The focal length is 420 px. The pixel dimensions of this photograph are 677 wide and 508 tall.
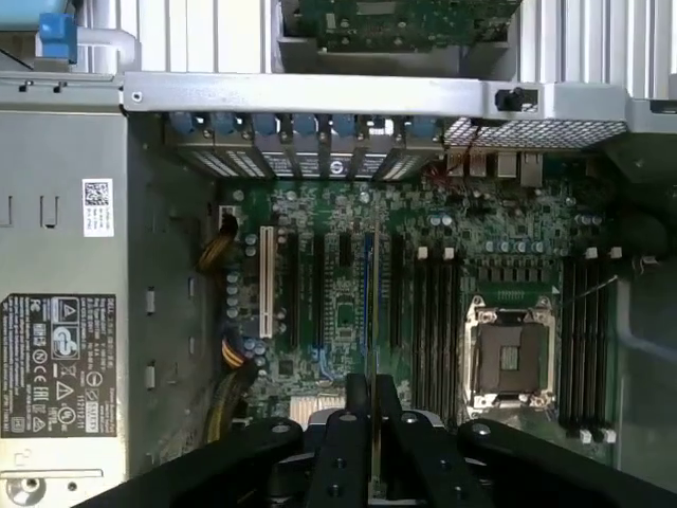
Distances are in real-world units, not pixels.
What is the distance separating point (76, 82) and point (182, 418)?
19.4 centimetres

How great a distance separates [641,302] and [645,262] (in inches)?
1.25

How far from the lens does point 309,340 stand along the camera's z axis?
1.104ft

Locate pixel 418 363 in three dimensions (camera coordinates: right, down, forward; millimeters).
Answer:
(65, 84, 335)

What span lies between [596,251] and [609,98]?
172 millimetres

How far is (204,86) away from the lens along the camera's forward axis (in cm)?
17.9

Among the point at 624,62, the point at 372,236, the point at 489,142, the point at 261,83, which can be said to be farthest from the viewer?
the point at 624,62

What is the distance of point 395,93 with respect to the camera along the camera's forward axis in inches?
7.19

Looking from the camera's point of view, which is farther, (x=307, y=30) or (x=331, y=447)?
(x=307, y=30)

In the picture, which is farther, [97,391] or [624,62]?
[624,62]

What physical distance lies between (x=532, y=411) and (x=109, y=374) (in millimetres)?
314

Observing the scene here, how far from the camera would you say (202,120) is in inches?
8.53

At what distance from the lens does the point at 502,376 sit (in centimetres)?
34.1

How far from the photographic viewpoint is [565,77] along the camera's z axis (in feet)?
1.184

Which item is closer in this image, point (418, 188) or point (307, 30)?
point (307, 30)

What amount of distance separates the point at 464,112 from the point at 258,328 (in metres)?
0.222

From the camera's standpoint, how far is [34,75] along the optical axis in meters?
0.179

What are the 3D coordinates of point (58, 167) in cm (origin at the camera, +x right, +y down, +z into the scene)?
(-12.3, -4.0, 18.1)

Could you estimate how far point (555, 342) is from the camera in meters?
0.344

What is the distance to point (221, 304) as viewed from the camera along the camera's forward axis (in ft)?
1.081

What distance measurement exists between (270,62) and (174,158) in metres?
0.158

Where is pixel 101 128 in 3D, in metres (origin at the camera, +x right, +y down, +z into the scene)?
(-0.104, -0.057, 0.182)

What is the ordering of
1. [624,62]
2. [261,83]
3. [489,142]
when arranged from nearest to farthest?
[261,83], [489,142], [624,62]
